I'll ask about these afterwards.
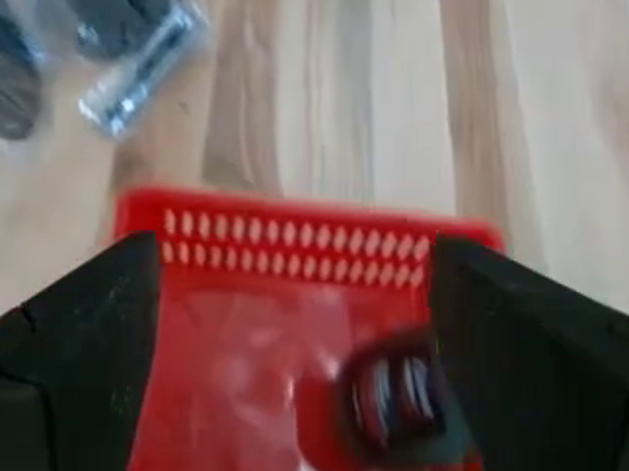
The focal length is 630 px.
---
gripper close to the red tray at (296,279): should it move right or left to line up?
right
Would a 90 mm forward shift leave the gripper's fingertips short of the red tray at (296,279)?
yep
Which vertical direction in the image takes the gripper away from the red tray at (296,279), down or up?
up
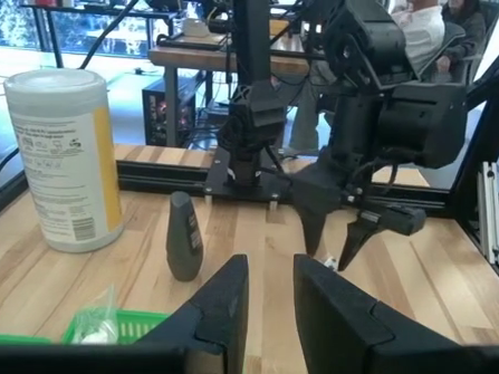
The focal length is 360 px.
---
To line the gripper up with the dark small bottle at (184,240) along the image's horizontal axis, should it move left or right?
left
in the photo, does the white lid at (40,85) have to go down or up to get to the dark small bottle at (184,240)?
down
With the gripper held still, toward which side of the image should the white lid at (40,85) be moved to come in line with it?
right
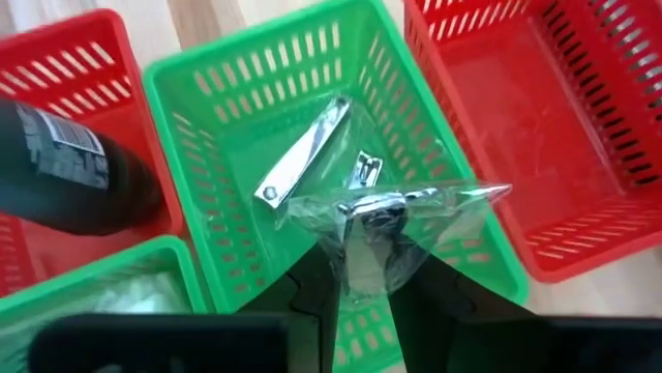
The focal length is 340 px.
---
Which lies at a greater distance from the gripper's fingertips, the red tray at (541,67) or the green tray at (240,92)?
the red tray
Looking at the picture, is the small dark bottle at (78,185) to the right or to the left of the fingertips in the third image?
left
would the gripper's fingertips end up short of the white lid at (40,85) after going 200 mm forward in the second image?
yep
